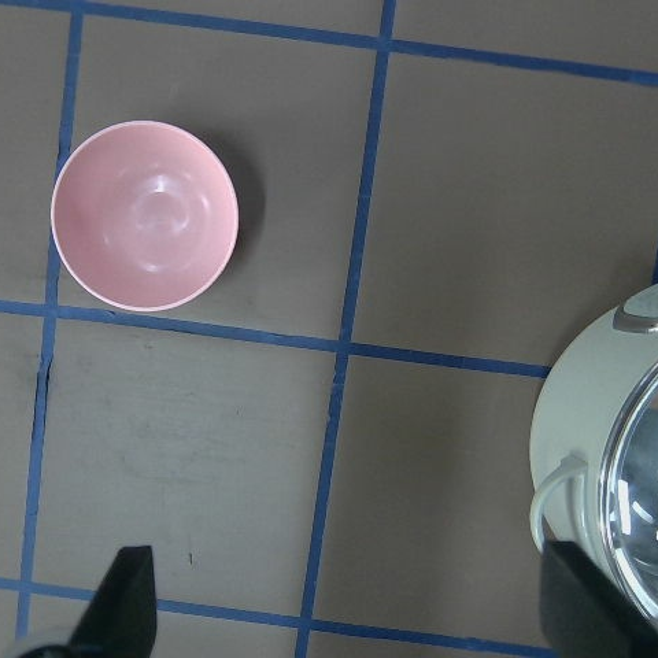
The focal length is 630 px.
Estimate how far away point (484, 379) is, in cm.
51.7
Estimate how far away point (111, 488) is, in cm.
53.2
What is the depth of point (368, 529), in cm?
53.1
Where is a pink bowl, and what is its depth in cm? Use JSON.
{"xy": [144, 202], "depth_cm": 50.1}
